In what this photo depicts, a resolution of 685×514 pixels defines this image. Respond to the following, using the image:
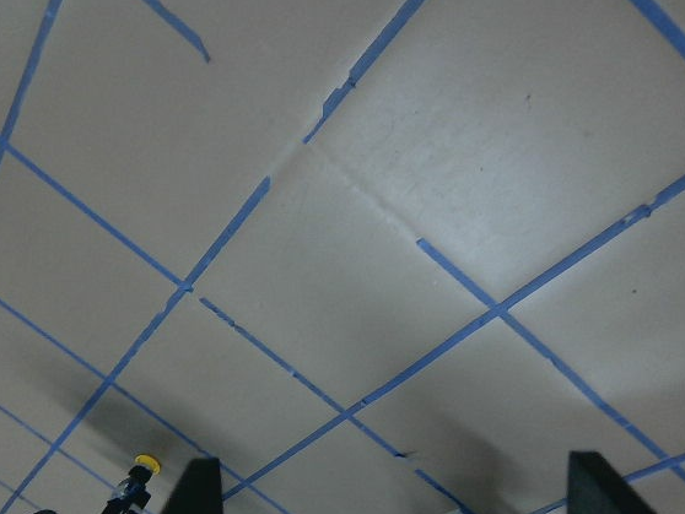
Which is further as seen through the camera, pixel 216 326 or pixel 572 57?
pixel 216 326

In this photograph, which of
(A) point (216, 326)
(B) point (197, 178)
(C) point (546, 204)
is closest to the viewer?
(C) point (546, 204)

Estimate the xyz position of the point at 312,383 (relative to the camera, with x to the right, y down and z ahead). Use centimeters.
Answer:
(-3.5, 14.8, 66.5)

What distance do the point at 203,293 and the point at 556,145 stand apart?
398 mm

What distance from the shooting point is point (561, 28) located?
399 millimetres

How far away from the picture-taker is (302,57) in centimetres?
46.3

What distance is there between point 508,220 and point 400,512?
456 mm

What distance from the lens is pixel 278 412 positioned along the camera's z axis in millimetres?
712

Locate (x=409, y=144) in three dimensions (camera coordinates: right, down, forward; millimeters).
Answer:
(56, -94, 477)

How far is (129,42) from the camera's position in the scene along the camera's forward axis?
0.501m

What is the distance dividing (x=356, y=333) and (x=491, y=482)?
0.253 metres

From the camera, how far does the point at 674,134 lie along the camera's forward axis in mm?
414

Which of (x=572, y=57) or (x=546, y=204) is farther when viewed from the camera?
(x=546, y=204)

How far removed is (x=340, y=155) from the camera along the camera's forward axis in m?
0.500

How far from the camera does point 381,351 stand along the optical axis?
0.608 metres

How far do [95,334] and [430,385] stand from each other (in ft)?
1.407

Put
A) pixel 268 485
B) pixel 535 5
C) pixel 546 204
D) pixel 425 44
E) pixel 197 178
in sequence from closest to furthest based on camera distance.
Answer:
1. pixel 535 5
2. pixel 425 44
3. pixel 546 204
4. pixel 197 178
5. pixel 268 485

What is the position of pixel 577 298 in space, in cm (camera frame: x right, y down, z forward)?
(21.0, 3.7, 50.8)

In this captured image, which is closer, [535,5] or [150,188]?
[535,5]

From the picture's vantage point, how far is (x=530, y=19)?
15.81 inches

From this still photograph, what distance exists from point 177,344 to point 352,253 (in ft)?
0.913

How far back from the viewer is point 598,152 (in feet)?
1.432

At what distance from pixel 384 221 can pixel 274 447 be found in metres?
0.387
